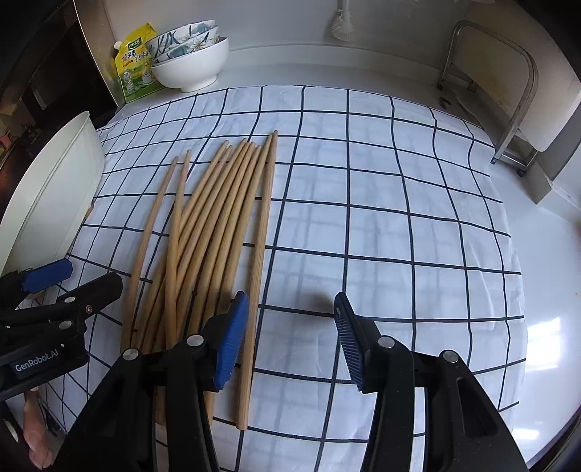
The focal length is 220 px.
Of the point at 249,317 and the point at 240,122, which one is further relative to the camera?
the point at 240,122

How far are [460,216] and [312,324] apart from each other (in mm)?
148

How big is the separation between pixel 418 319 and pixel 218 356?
11.6 cm

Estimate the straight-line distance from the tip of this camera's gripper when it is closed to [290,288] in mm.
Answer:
13

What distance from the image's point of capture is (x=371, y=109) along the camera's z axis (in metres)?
0.18

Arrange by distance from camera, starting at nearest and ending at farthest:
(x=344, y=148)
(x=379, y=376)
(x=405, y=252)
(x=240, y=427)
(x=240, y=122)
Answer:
(x=379, y=376)
(x=240, y=427)
(x=405, y=252)
(x=344, y=148)
(x=240, y=122)

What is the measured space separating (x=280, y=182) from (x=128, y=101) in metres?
0.49

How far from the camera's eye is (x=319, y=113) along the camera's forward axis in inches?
7.86

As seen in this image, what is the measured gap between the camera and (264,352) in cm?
11.8

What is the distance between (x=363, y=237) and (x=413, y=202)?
0.06 m

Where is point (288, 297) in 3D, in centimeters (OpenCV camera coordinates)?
(-0.2, 3.0, 13.2)

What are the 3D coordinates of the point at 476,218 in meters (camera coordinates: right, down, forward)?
(0.162, -0.026, 0.145)

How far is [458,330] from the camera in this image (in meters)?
0.11

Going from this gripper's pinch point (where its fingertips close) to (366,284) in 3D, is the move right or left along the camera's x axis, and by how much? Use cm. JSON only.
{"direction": "right", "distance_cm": 4.5}

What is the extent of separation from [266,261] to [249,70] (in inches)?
14.40

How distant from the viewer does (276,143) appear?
18.9cm

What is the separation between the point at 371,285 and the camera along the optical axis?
0.13 metres

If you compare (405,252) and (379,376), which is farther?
(405,252)

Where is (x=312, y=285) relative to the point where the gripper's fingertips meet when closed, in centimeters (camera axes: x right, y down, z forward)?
(1.2, -1.4, 0.5)

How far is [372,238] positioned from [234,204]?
101 millimetres

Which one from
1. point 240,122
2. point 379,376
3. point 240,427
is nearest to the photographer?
point 379,376

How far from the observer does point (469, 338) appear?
0.11 metres

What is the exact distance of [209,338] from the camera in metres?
0.08

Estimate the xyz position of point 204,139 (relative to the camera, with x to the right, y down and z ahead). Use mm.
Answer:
(-92, -114, 203)

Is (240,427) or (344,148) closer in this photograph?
(240,427)

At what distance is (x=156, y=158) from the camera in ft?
0.65

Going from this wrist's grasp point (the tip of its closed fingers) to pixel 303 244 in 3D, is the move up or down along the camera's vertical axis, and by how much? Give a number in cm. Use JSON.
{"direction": "up", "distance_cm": 3.8}
